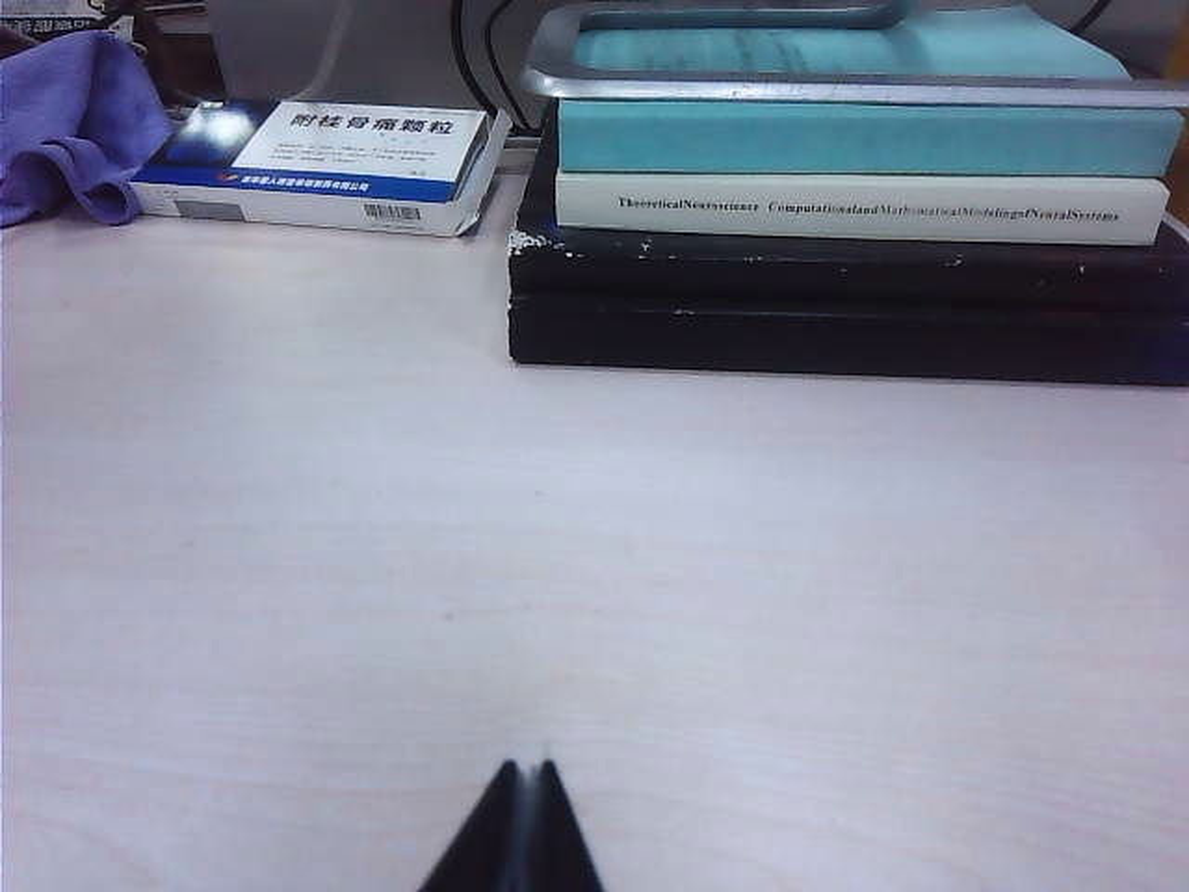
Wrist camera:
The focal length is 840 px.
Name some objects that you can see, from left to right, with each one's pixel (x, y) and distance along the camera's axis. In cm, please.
- purple cloth: [80, 114], 51.4 cm
- white blue medicine box: [320, 164], 47.9 cm
- gray metal frame: [552, 71], 35.9 cm
- teal box: [697, 136], 34.6 cm
- white book: [862, 207], 35.0 cm

